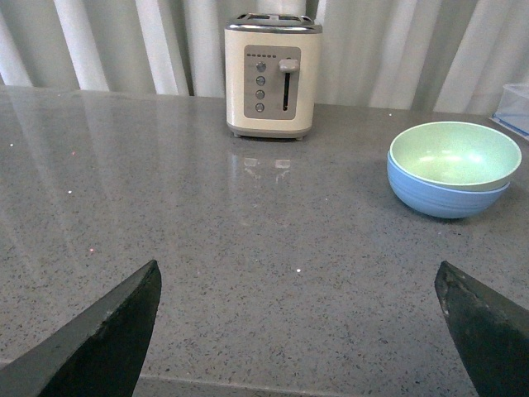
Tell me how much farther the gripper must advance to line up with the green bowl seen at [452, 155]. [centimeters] 33.7
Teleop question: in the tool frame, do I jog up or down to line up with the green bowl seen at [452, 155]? down
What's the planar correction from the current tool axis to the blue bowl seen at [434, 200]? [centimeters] right: 18.1, down: 11.0
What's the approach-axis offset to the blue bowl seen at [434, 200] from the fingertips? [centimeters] 24.0
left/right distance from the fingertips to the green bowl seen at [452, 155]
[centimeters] right: 24.6
